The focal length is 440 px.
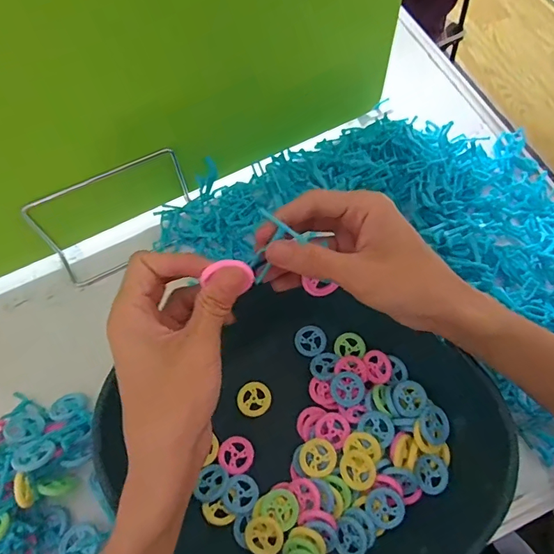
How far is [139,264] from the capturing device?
24.8 centimetres

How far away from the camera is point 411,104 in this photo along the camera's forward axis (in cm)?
61.1

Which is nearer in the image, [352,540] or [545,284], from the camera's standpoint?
[352,540]

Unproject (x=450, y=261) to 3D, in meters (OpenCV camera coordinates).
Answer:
(0.171, -0.015, 0.423)

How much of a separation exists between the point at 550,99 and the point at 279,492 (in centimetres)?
136.0

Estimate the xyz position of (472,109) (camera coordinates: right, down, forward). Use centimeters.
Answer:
(25.2, -21.6, 54.9)

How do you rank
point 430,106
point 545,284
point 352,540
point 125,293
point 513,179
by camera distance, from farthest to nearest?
point 430,106
point 513,179
point 545,284
point 352,540
point 125,293

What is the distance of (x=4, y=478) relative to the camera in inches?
13.83

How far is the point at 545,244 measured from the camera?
43.5cm

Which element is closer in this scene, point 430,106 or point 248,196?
point 248,196

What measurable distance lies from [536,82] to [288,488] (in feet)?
4.598

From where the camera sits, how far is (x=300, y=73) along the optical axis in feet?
1.581

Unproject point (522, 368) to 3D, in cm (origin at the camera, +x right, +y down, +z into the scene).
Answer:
(16.7, 6.3, 28.9)

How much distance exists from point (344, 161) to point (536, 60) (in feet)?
3.935

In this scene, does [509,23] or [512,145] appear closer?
[512,145]

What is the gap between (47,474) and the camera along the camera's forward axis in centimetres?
35.5

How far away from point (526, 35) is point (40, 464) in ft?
5.393

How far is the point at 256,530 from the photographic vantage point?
33.9 cm

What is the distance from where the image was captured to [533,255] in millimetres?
429

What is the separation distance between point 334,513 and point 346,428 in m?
0.064

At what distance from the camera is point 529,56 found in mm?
1302

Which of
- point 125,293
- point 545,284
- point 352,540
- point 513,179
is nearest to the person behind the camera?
point 125,293

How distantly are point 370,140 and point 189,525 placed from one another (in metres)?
0.416
